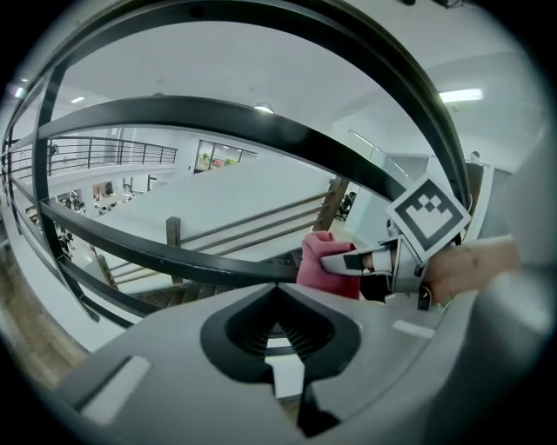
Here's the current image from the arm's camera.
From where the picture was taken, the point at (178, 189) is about 1.33 metres away.
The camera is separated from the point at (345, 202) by 4.23 metres.
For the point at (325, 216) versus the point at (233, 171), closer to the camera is the point at (233, 171).
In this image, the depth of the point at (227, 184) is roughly 1.40 metres.
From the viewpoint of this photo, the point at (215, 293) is 1.36 metres away.
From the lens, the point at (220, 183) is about 1.39 metres away.
